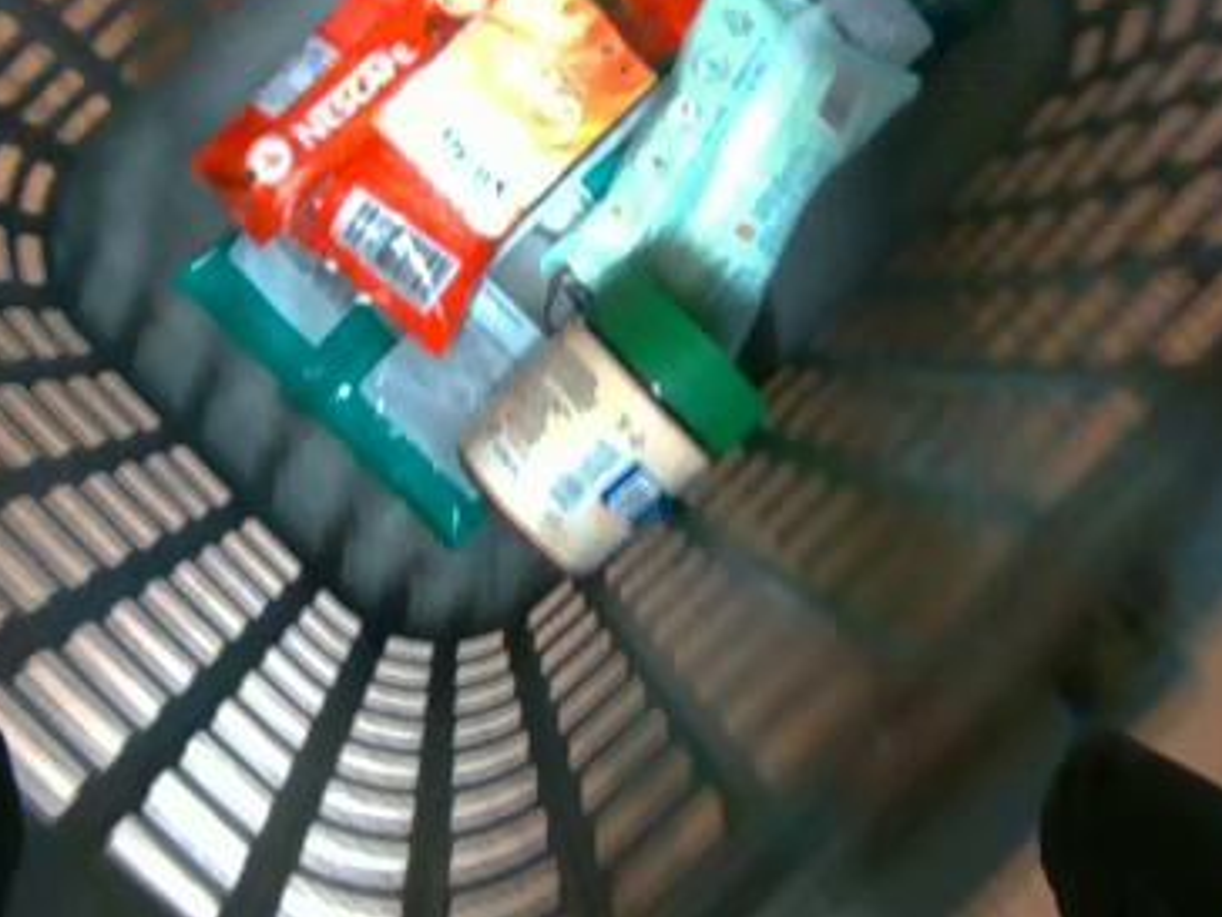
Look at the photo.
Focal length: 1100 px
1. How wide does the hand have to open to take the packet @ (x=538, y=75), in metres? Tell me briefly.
Width-wise, the packet @ (x=538, y=75) comes in at 0.055 m.
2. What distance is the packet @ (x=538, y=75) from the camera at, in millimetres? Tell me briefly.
Relative to the camera, the packet @ (x=538, y=75) sits at a depth of 336 mm.
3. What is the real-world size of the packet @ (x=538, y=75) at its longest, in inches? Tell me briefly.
The real-world length of the packet @ (x=538, y=75) comes to approximately 4.6 in.
